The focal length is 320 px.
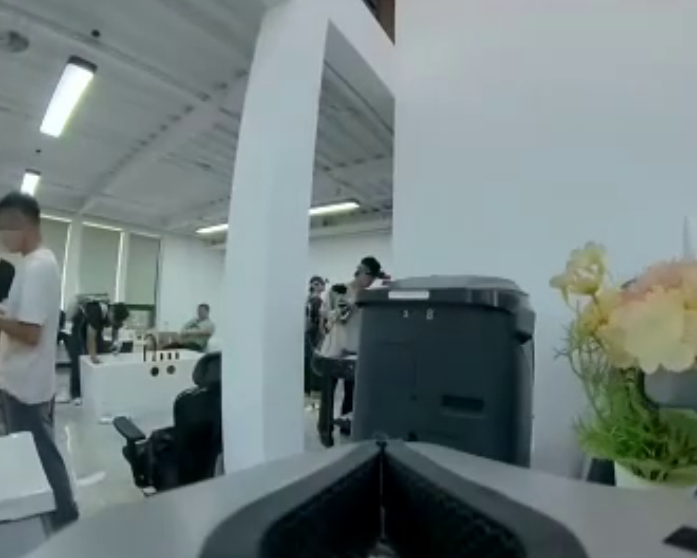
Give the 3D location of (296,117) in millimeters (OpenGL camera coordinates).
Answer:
(-211, 639, -1193)

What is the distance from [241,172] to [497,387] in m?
1.166

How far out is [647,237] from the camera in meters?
1.184

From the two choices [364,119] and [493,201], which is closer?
[493,201]

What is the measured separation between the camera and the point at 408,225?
1.870 meters

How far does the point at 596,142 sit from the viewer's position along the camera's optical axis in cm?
132.9

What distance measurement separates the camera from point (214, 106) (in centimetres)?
236.7

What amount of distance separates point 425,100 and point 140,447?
2517mm

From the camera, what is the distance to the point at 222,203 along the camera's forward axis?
193.37 inches

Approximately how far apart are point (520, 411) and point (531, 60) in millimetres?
1934

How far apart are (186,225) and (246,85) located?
3.790 metres

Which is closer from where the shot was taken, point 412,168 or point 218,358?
point 218,358

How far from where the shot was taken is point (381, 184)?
3.962 meters

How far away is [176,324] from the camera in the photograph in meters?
5.179

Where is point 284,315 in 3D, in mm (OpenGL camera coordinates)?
(-229, -131, -1125)

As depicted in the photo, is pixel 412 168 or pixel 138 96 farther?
pixel 138 96

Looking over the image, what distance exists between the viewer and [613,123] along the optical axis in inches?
50.35
